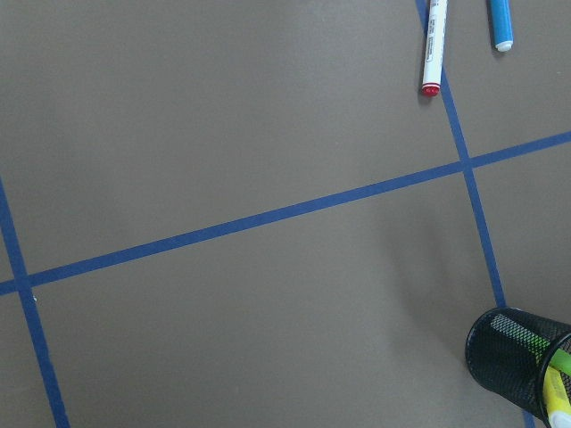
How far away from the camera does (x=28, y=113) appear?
33.5 cm

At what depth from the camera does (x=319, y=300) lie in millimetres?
369

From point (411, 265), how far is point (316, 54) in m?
0.211

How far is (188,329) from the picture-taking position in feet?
1.151

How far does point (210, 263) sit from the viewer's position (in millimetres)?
355

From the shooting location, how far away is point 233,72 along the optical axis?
0.361 meters

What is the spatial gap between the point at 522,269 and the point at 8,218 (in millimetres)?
461

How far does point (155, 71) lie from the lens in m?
0.351

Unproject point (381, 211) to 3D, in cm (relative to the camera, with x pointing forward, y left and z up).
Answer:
(38.0, -8.8, 0.4)

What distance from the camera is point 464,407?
0.389 meters

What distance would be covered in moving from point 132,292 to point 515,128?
38.7cm

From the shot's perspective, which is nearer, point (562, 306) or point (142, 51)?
point (142, 51)

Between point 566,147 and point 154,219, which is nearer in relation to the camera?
point 154,219

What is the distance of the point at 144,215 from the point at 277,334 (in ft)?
0.502

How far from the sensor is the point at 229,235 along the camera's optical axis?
1.175ft

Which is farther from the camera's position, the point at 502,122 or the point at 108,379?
the point at 502,122

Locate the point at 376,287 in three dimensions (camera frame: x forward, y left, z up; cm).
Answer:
(37.8, -8.3, -6.6)

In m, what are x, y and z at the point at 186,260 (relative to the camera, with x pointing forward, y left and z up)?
(0.352, 0.084, -0.038)

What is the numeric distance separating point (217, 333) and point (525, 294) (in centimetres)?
29.7

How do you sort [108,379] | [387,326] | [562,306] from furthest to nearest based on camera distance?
[562,306] > [387,326] > [108,379]

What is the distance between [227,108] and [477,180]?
9.61 inches

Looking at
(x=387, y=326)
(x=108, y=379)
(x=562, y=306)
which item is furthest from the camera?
(x=562, y=306)

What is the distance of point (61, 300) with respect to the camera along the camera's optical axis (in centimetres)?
33.6
